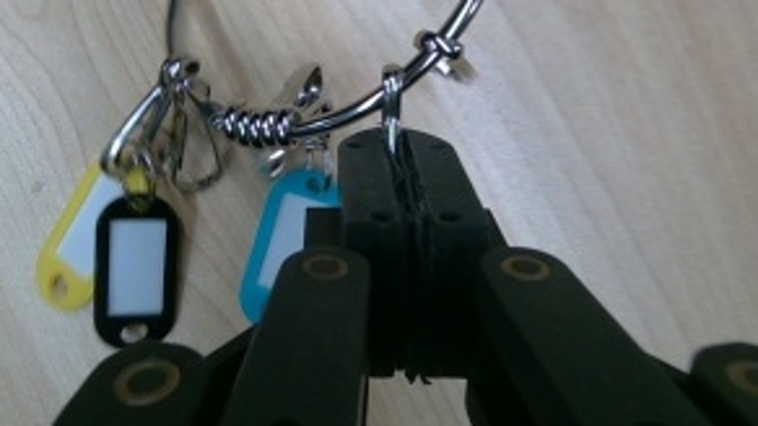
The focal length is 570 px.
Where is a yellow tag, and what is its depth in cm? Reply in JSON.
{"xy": [66, 263], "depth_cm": 16.0}
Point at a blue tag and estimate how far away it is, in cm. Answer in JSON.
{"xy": [299, 193], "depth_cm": 14.4}
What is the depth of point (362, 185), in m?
0.092
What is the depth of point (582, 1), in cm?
15.4
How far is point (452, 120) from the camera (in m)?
0.157
